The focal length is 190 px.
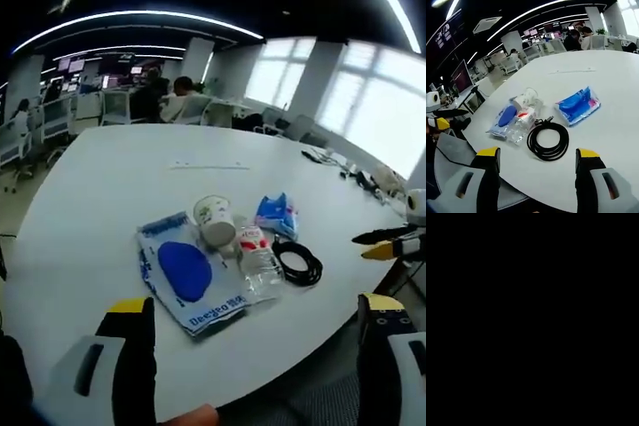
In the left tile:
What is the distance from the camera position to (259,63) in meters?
3.380

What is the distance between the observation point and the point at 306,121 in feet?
6.100

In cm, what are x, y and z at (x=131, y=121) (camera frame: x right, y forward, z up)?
(-96.1, 180.6, 100.5)

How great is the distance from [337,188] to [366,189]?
413mm

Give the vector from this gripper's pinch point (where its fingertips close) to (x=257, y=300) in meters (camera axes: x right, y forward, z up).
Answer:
(0.043, 0.145, -0.083)

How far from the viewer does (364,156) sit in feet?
5.756

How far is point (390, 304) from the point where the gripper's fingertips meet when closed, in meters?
0.098

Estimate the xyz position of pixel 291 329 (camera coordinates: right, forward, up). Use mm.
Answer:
(112, 229, -181)

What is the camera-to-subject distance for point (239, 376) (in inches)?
6.76

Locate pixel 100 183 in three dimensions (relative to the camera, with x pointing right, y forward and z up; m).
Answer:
(-0.312, 0.445, 0.079)

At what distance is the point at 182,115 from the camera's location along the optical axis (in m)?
1.927

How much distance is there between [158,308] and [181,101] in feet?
6.789

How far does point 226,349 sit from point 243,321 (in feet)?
0.168

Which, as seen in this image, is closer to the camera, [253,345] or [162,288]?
[253,345]

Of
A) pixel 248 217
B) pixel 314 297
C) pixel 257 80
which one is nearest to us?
pixel 314 297

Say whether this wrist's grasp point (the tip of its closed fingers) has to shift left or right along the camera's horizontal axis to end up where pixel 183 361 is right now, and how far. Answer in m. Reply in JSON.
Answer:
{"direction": "left", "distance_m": 0.071}

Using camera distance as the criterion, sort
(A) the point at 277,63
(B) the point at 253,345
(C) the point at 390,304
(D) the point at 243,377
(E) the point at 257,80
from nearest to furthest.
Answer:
(C) the point at 390,304 < (D) the point at 243,377 < (B) the point at 253,345 < (A) the point at 277,63 < (E) the point at 257,80

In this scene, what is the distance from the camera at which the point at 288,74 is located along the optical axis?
2.734 metres

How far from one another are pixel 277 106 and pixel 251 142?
9.691 ft

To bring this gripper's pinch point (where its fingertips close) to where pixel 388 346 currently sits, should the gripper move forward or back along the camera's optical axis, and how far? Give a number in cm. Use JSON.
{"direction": "back", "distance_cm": 8.5}

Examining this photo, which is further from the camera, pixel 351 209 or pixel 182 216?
pixel 351 209

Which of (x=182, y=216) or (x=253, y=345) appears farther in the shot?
(x=182, y=216)

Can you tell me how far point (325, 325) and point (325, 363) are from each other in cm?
7.0

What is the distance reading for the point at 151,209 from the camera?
1.326 feet

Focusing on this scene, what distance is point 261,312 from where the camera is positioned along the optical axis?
0.828 feet

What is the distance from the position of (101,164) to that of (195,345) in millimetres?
580

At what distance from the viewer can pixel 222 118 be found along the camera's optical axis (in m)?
3.153
